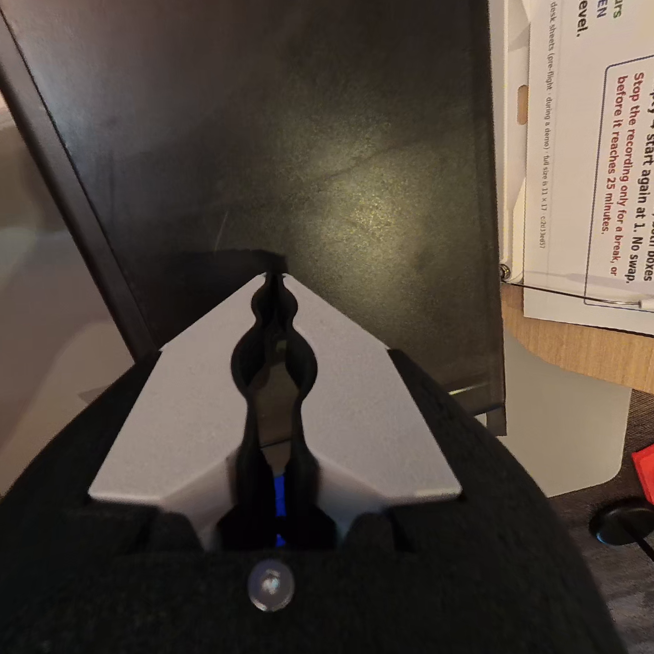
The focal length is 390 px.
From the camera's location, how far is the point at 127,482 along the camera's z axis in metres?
0.063

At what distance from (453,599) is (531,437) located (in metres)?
0.540

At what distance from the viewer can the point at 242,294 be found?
115mm

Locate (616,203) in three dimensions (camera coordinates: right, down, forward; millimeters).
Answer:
(148, -66, 222)

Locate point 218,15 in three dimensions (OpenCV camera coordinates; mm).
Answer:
(-34, -95, 112)

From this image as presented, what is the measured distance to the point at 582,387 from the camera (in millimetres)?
508

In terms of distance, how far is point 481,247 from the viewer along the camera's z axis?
6.47 inches

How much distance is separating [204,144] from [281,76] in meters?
0.033

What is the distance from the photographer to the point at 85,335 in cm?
35.3

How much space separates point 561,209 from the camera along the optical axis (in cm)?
24.0

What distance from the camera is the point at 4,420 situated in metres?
0.370

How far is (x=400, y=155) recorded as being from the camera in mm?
141

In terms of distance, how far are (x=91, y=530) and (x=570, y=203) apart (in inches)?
10.53

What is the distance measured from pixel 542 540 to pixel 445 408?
27mm

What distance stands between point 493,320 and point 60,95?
0.185 m

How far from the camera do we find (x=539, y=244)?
10.09 inches

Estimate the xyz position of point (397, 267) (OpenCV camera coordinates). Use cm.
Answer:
(2.7, -2.4, 15.9)
